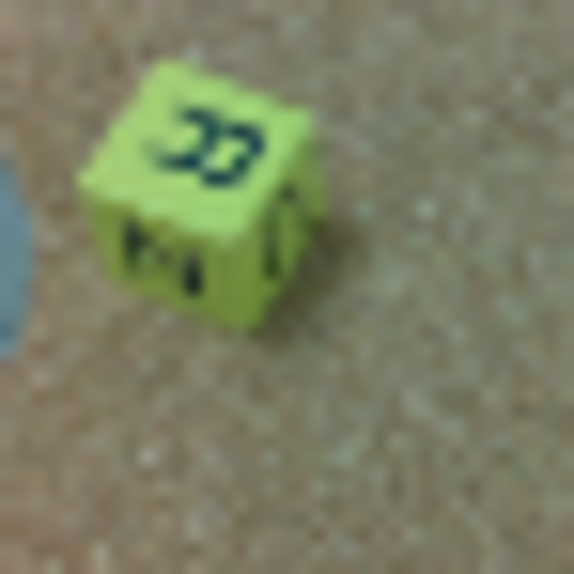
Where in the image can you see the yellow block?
(193, 193)

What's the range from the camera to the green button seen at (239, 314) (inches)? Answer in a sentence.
I don't see a green button.

